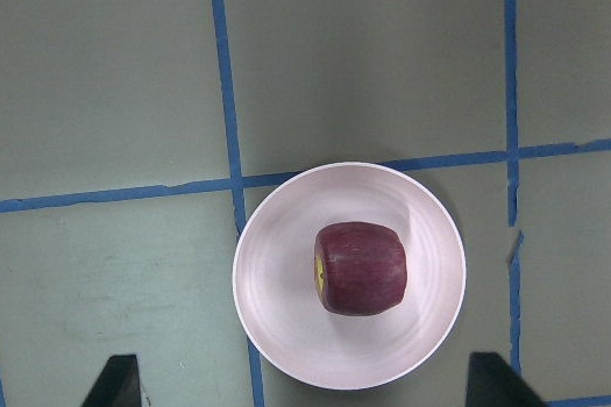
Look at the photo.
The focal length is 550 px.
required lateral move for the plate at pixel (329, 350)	right
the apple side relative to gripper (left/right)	right
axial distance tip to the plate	313 mm
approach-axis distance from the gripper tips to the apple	248 mm
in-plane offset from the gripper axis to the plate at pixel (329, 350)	42 mm to the right, 133 mm down
